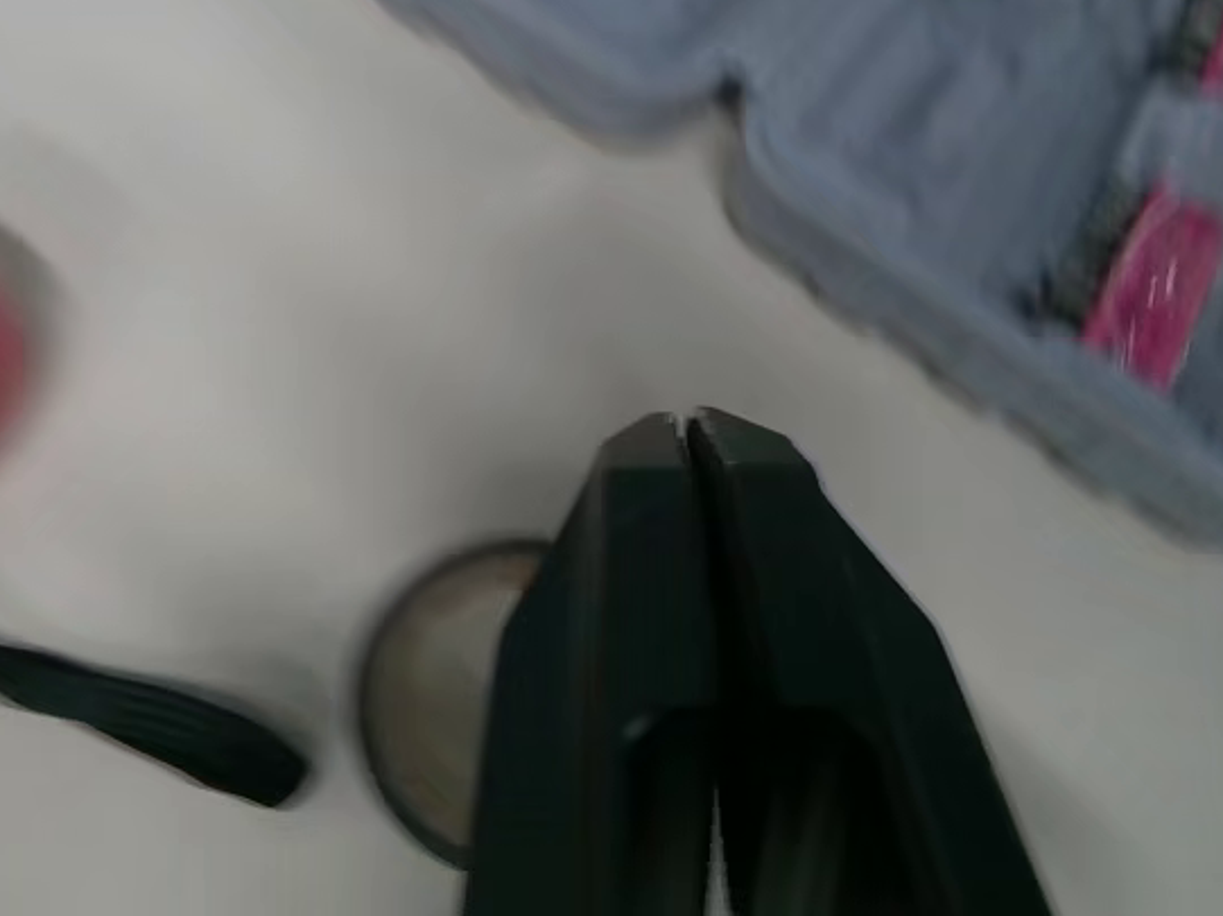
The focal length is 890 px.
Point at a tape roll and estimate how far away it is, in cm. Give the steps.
Location: (430, 702)
Endpoints: (398, 820), (469, 546)
Size in the image = √((469 − 398)² + (820 − 546)²) = 283 px
Real size ≈ 3.6 cm
Distance from the camera = focal length × real size / size in the image = 890 × 3.6 / 283 = 11.3 cm
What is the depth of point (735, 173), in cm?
16.6
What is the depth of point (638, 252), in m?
0.156
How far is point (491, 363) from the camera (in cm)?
14.3
